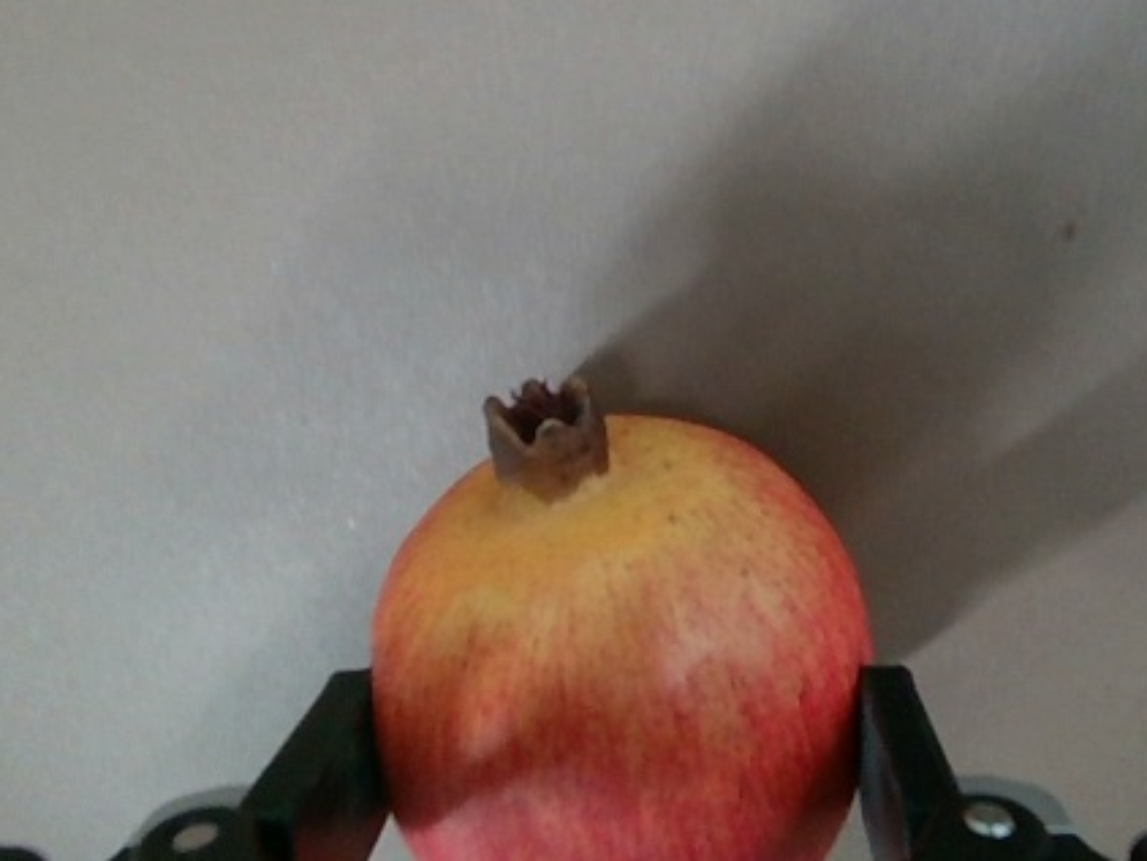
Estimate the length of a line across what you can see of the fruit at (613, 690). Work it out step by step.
Physical size ≈ 6.9 cm
Edges: (375, 605), (853, 777)
Size in pixels = √((853 - 375)² + (777 - 605)²) = 508 px
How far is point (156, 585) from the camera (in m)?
0.216
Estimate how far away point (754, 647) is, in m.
0.132
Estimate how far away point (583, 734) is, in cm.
12.5
